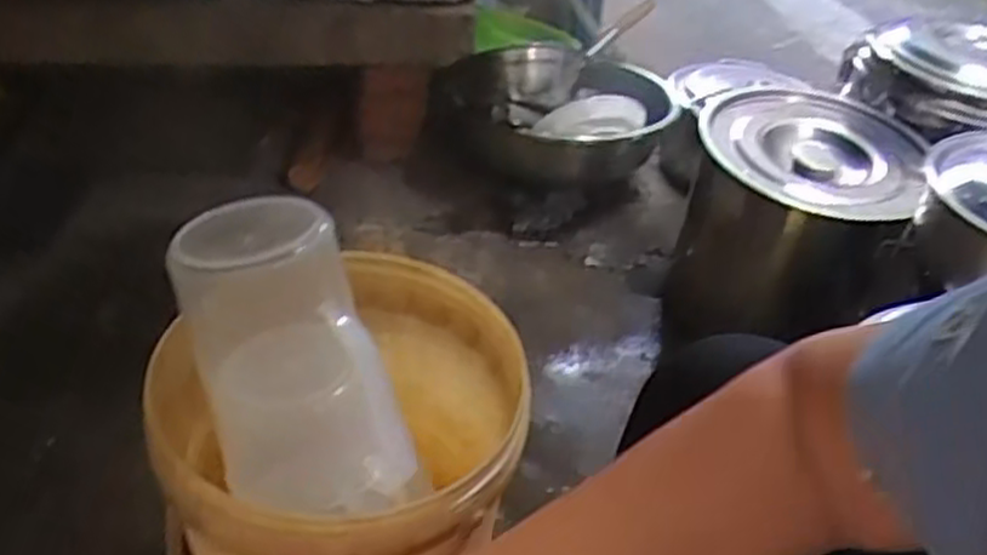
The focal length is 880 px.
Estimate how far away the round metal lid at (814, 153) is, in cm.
113.1
